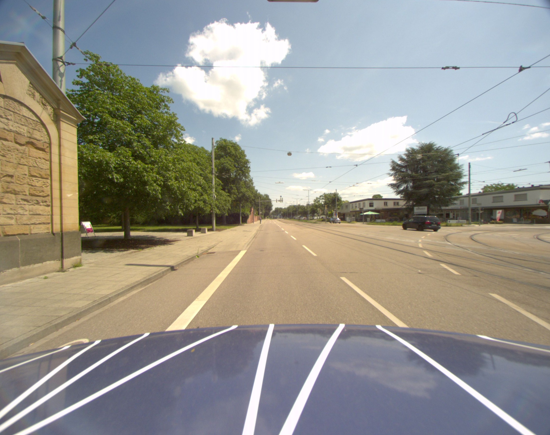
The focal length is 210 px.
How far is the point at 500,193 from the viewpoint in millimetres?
46287

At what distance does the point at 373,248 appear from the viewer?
10.6 m

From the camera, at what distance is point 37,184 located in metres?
5.17

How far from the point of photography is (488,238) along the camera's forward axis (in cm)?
1482

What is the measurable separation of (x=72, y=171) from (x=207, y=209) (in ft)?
47.8

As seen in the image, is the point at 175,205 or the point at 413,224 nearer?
the point at 175,205

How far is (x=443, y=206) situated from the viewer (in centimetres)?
5462

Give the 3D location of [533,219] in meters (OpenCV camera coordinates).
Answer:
(48.49, 0.33, 39.81)

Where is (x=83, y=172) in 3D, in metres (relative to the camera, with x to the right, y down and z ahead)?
(-6.83, -1.59, 7.32)

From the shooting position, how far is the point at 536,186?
39976 millimetres

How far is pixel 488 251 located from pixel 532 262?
2312 millimetres

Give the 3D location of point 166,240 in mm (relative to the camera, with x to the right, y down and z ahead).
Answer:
(-7418, 1566, 13970)

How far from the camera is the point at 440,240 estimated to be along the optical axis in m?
13.9

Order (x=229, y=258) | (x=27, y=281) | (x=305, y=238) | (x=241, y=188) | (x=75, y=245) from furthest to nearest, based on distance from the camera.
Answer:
(x=241, y=188) > (x=305, y=238) > (x=229, y=258) > (x=75, y=245) > (x=27, y=281)

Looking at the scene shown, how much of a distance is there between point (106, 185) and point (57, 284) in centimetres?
496

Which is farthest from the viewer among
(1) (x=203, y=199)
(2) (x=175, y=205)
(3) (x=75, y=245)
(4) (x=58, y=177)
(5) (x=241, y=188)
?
(5) (x=241, y=188)

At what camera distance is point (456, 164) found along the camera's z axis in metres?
45.3

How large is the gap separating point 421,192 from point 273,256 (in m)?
48.9

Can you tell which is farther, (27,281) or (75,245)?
(75,245)

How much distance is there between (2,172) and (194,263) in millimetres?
5349

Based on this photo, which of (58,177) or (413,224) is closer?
(58,177)

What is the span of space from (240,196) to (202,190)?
11.0 meters

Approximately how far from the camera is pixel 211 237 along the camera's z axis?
53.4ft
